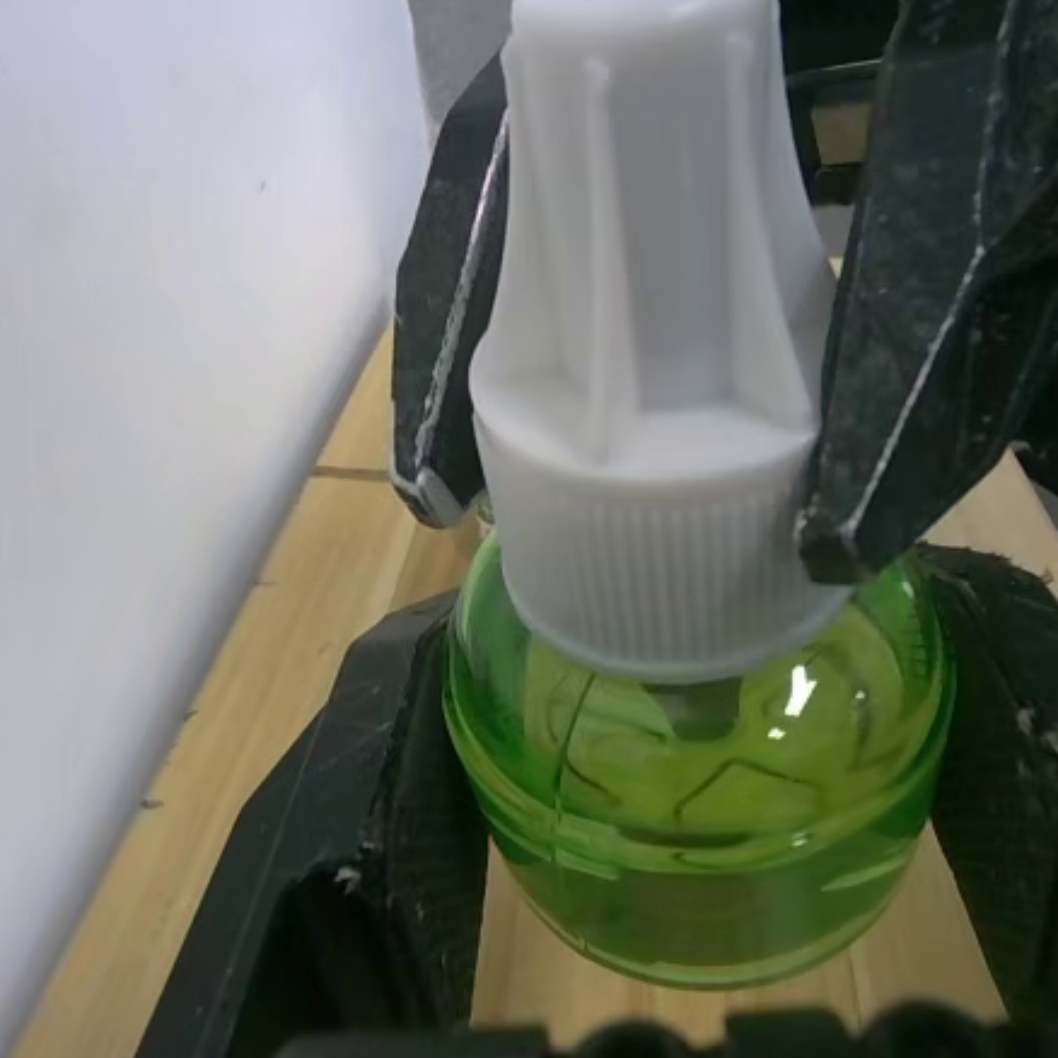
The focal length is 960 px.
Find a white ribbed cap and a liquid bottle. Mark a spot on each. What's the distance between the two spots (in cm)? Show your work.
White ribbed cap: pixel (648, 356), depth ≈ 5.8 cm
Liquid bottle: pixel (696, 735), depth ≈ 6.8 cm
Offset across the image ≈ 2.5 cm
Depth offset = 6.8 - 5.8 = 1.0 cm
Straight-line distance = √(offset across the image² + depth offset²) = √(2.5² + 1.0²) = 2.7 cm
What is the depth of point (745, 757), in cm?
6.8
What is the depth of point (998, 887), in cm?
7.1
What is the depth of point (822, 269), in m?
0.06
